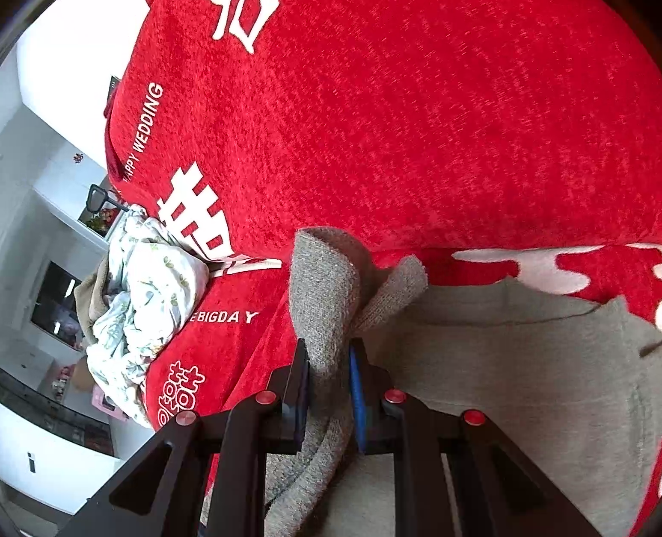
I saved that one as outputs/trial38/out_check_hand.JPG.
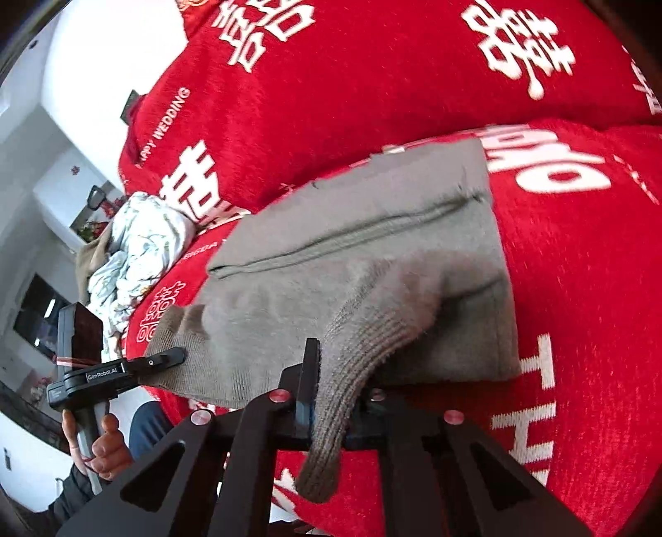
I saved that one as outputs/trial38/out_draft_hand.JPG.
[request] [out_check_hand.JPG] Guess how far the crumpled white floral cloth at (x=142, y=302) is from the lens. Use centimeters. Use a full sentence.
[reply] The distance from the camera to the crumpled white floral cloth at (x=142, y=302) comes out to 57.4 cm.
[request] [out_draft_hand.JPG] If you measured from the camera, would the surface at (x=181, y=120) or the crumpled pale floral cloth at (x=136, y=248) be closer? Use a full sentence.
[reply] Of the crumpled pale floral cloth at (x=136, y=248) and the surface at (x=181, y=120), the one nearer the lens is the surface at (x=181, y=120).
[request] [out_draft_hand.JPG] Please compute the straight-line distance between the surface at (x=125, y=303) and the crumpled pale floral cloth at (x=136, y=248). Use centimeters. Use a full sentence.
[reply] The distance separating the surface at (x=125, y=303) and the crumpled pale floral cloth at (x=136, y=248) is roughly 19.0 cm.
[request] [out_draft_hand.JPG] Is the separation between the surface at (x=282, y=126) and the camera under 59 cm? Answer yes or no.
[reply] Yes.
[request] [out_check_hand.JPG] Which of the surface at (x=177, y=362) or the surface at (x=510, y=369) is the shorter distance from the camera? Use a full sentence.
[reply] Of the surface at (x=177, y=362) and the surface at (x=510, y=369), the lower depth value goes to the surface at (x=510, y=369).
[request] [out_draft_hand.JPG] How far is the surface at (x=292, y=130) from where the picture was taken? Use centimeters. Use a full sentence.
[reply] The camera is separated from the surface at (x=292, y=130) by 41.1 cm.
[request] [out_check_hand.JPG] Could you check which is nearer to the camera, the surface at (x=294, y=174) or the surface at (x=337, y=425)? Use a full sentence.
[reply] The nearer to the camera, of the surface at (x=294, y=174) and the surface at (x=337, y=425), is the surface at (x=337, y=425).
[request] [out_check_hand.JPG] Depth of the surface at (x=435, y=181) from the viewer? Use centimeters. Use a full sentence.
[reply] The picture puts the surface at (x=435, y=181) at a depth of 18.1 cm.
